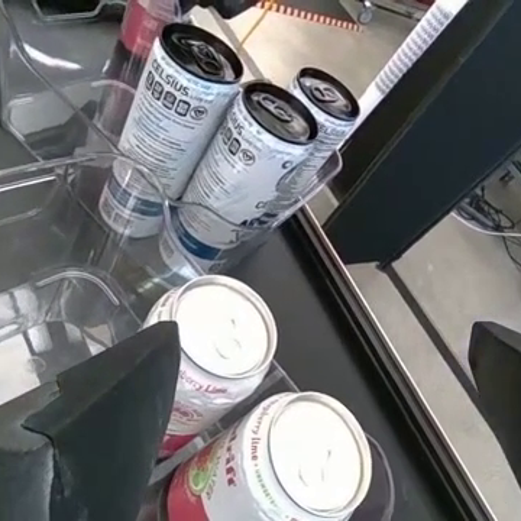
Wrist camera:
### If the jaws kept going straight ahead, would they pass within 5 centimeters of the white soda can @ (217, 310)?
No.

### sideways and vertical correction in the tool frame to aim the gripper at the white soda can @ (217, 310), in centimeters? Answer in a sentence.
To line the gripper up with the white soda can @ (217, 310) in its own frame, it should move 4.1 centimeters to the left and 4.5 centimeters down.

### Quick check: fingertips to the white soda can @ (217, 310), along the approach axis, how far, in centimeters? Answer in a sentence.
Measured along the approach axis, the fingertips are short of the white soda can @ (217, 310) by 10.7 centimeters.

